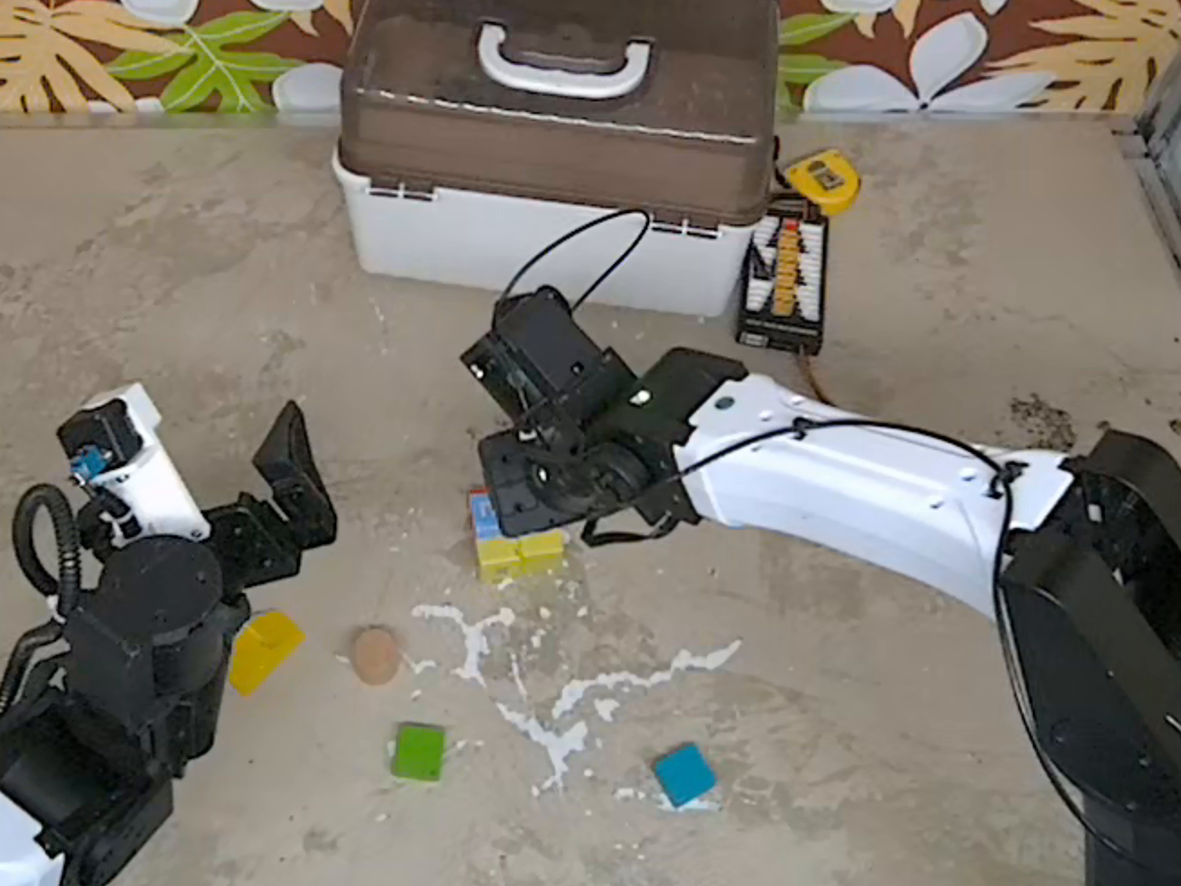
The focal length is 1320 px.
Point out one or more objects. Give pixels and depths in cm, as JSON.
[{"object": "green cube block", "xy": [418, 749], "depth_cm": 87.1}, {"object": "teal cube block", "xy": [686, 774], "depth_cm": 86.3}, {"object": "black battery holder", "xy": [785, 270], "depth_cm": 110.3}]
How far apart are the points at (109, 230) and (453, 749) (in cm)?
53.6
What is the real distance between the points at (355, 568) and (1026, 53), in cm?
76.7
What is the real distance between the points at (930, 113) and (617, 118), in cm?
47.3
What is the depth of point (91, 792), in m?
0.61
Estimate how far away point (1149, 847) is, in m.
0.55
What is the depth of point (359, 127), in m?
1.00
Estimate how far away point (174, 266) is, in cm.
112.3
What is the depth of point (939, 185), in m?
1.19
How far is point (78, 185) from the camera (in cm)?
119.1
